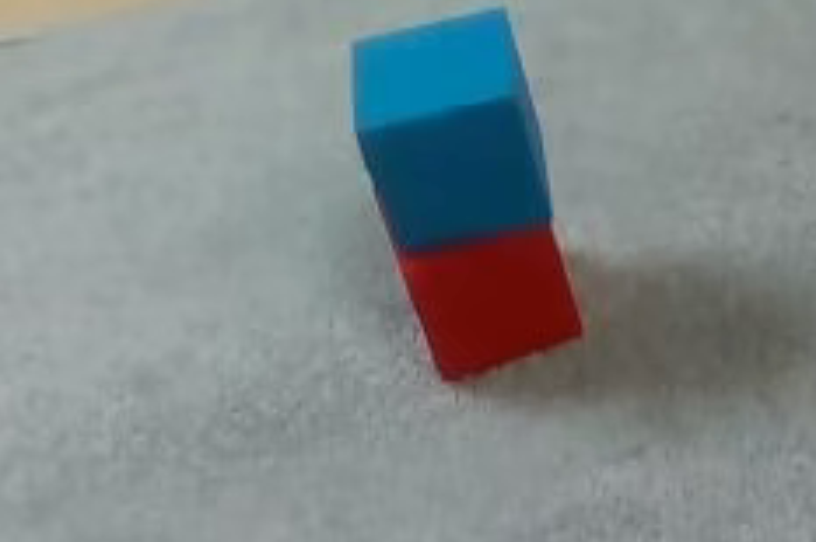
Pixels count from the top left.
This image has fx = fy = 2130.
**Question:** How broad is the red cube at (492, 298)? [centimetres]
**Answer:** 3.7

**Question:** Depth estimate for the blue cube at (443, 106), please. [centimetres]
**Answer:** 49.6

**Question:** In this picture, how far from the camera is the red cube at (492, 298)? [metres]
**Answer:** 0.530

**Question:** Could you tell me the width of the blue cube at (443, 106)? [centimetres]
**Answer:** 4.1

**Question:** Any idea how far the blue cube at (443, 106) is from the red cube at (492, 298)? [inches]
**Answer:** 2.2

